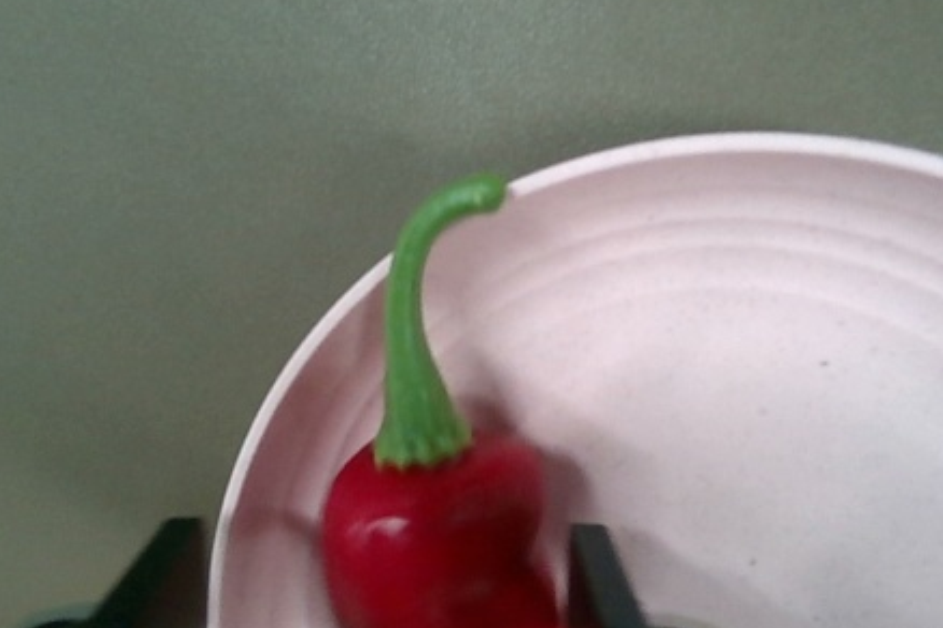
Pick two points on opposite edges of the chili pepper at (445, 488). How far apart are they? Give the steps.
True size ≈ 4.1 cm
Edges: (326, 507), (543, 473)
Size in pixels = √((543 - 326)² + (507 - 473)²) = 220 px
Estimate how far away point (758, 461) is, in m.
0.161
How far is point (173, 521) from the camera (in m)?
0.151
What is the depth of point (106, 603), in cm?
12.4
